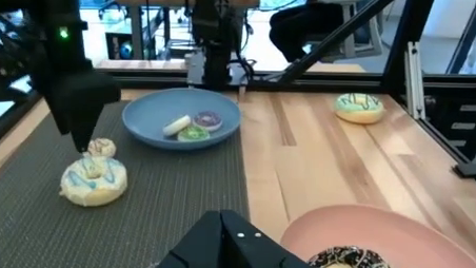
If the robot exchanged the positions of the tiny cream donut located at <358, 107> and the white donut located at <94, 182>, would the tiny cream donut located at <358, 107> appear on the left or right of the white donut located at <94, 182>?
left
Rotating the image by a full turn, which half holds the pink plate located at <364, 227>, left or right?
right
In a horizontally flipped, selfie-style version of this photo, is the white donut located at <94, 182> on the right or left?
right
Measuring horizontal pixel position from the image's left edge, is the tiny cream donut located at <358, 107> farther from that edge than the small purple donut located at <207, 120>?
yes
